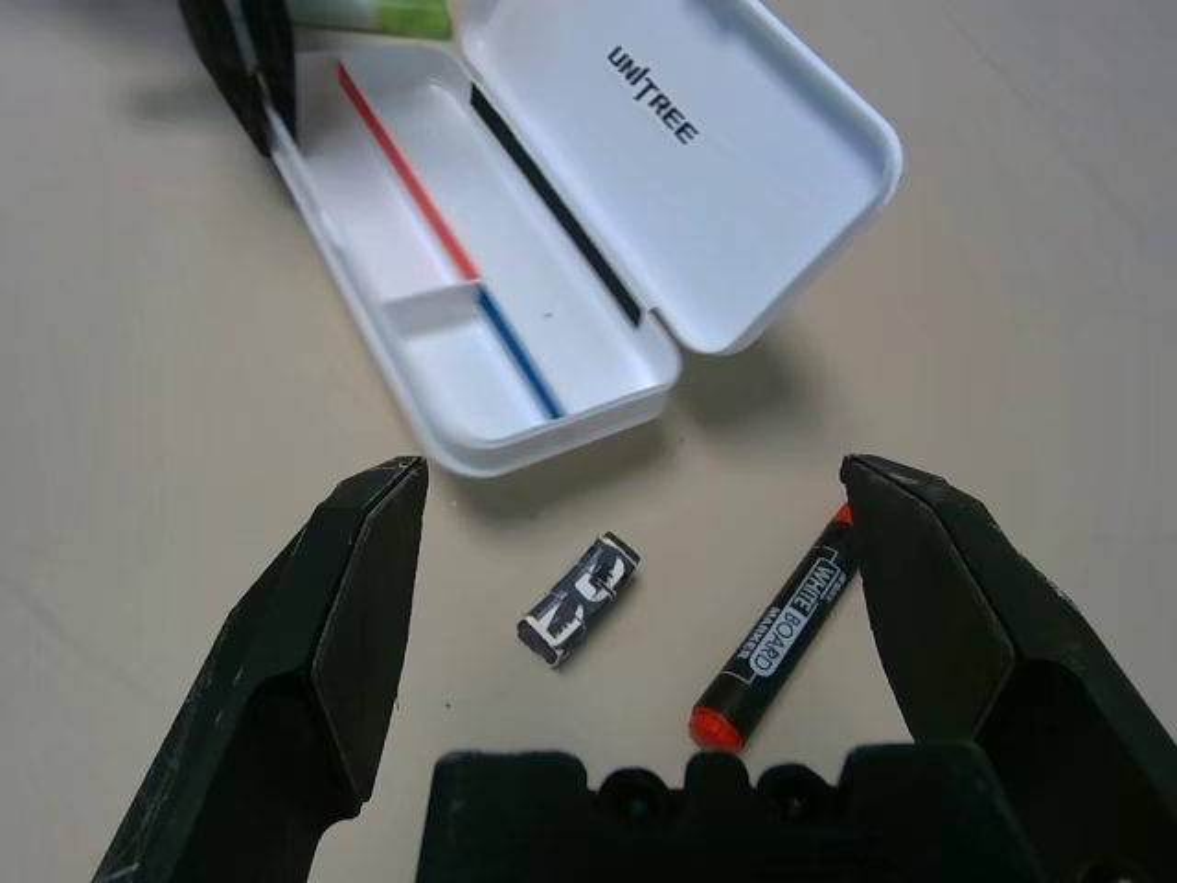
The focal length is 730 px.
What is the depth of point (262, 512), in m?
0.219
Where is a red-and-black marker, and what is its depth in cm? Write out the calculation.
Position in the image: (754, 676)
Endpoints: (761, 618), (806, 647)
Size in the image = sqrt((806 - 761)**2 + (647 - 618)**2) = 54 px
Actual size ~ 1.6 cm
Distance from the camera = focal length * actual size / size in the image = 730 * 1.6 / 54 = 21.6 cm
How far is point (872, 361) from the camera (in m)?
0.314
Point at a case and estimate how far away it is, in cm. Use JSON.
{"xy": [591, 197], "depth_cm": 28.0}
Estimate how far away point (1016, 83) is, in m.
0.473
